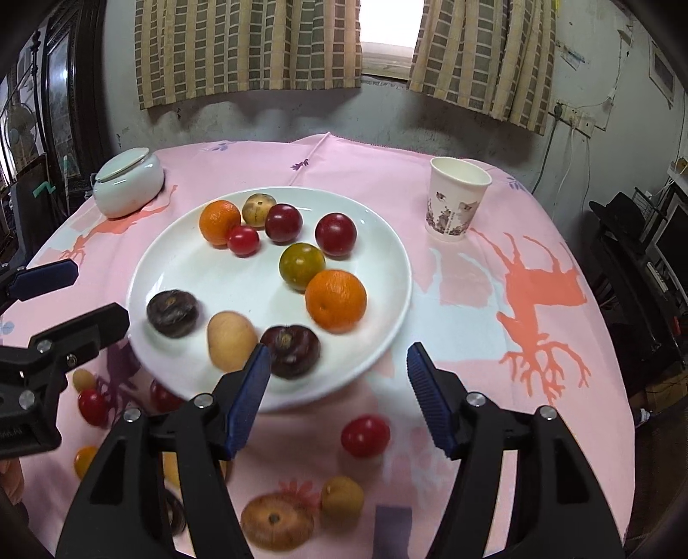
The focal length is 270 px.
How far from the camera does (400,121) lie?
30.39 inches

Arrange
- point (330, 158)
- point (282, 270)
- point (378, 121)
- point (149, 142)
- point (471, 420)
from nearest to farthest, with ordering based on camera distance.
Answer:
point (471, 420), point (282, 270), point (330, 158), point (378, 121), point (149, 142)

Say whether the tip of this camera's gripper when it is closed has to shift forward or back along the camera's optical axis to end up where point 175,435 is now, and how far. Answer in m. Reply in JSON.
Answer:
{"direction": "back", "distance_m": 0.069}

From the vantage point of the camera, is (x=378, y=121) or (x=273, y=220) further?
(x=378, y=121)

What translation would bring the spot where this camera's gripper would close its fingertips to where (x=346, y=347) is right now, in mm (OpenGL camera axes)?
(3, -12, -60)

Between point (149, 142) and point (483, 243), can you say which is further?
point (149, 142)

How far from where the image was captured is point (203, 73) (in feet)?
2.148

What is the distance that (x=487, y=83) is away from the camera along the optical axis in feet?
1.600

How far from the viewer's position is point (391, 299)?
0.206m

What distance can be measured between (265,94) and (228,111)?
0.167 meters

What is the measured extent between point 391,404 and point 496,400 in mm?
83

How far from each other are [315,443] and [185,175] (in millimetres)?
444

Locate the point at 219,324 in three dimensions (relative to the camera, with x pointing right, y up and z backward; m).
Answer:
(-0.076, -0.028, -0.152)

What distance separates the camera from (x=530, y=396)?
157 millimetres

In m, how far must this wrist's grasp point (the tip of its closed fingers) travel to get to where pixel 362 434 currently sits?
0.056

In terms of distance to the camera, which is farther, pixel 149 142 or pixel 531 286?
pixel 149 142

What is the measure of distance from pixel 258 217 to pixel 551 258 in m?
0.366

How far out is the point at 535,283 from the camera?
0.235 meters

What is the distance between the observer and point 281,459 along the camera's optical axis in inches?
5.46

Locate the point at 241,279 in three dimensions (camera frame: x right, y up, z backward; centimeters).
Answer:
(-9.3, 0.1, -23.6)

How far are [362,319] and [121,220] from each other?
0.404 meters

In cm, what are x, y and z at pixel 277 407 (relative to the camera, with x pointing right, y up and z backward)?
(-3.6, -7.1, -13.3)

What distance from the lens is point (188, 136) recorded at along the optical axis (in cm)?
87.6

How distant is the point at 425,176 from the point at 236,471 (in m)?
0.431

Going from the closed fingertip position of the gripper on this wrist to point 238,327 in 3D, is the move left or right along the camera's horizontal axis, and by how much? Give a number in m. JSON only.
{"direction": "left", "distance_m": 0.065}

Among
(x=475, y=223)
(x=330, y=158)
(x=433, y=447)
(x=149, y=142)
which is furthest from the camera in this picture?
(x=149, y=142)

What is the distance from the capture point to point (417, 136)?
31.51 inches
